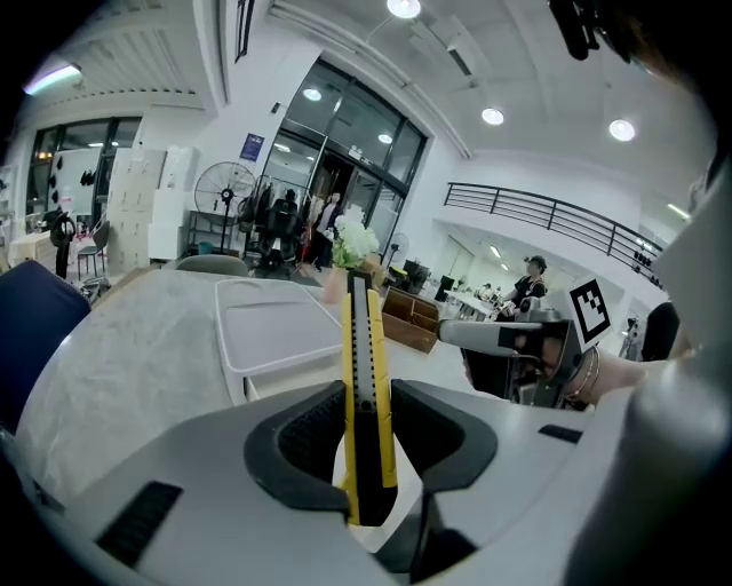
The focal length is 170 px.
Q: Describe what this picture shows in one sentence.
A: A gripper holds a yellow and black utility knife near a table in a bright, high-ceilinged workspace, with a few people in the background.
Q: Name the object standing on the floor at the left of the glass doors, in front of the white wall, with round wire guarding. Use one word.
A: Fan
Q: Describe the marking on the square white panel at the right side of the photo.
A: It has a black and white blocky pattern, like a fiducial marker.
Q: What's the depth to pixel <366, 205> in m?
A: approx. 3.98 metres
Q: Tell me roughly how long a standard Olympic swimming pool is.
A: 50 metres
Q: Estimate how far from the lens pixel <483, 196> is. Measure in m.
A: approx. 3.85 metres
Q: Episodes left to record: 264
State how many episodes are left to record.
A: There are 264 episodes left to record.
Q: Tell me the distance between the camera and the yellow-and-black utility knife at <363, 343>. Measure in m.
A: approx. 0.11 metres
